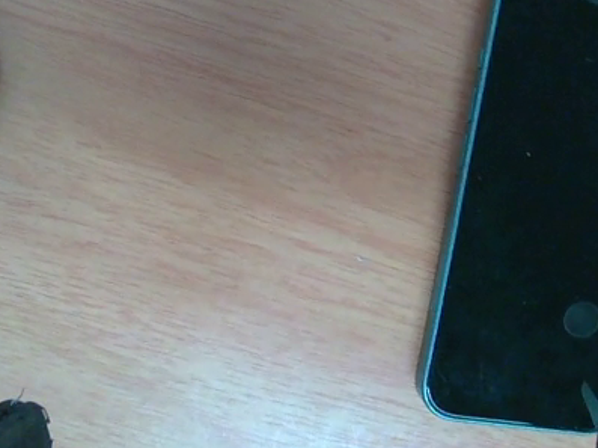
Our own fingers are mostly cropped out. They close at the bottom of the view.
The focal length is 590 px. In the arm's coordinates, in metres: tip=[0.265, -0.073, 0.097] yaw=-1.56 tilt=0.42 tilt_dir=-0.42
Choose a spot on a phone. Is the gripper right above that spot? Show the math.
Phone: at (592, 50)
Where the gripper would land: (271, 316)
Offset right in the image ≈ 0.100 m
Offset up in the image ≈ 0.084 m
Image right, in the arm's axes = (cos(yaw), sin(yaw)) = (cos(-1.56), sin(-1.56)) = (0.011, -1.000)
Image up, in the arm's axes = (-sin(yaw), cos(yaw)) = (1.000, 0.011)
Move = offset right × image right + offset up × image up = 0.100 × (0.011, -1.000) + 0.084 × (1.000, 0.011) = (0.085, -0.099) m
New position = tip + move = (0.265, -0.073) + (0.085, -0.099) = (0.350, -0.172) m
Length of the move = √(0.085² + (-0.099)²) = 0.130 m
Lined up (within 0.02 m)? 0.130 ≥ 0.02, so no
